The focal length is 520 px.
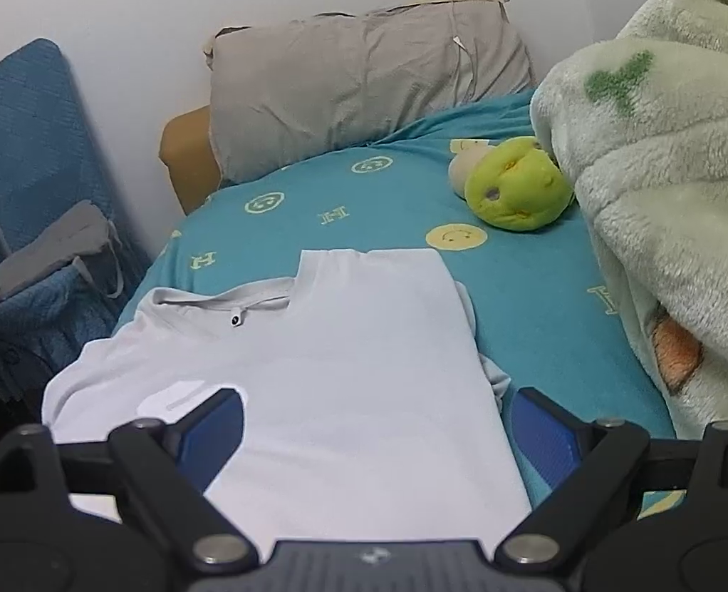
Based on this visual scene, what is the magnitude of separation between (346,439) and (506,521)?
13.3 centimetres

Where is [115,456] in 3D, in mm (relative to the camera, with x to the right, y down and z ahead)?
(-41, 27, 79)

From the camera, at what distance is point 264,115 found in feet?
3.405

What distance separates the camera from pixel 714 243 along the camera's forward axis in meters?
0.187

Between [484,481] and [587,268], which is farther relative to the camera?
[587,268]

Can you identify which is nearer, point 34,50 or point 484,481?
point 484,481

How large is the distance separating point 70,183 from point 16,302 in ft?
1.437

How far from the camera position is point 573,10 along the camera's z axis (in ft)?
3.799

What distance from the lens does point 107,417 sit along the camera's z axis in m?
0.471

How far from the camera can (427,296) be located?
450 mm

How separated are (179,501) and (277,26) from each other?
1.177 m

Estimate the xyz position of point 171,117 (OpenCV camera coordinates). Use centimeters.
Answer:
(-48.5, -44.1, 121.4)

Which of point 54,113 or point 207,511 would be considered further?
point 54,113

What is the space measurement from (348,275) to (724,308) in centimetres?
39.8

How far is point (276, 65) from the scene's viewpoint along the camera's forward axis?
102.2 cm

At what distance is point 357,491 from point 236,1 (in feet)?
3.845

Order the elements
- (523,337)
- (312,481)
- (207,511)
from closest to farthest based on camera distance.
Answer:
(207,511)
(312,481)
(523,337)

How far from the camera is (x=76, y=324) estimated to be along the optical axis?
3.200 feet

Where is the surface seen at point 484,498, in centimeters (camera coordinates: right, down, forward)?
(7.0, 11.9, 28.9)

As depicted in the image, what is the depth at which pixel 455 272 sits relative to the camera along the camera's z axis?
547 millimetres

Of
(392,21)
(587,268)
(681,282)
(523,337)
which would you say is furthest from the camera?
(392,21)

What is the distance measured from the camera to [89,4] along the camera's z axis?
3.488 feet

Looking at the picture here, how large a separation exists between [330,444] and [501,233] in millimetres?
355
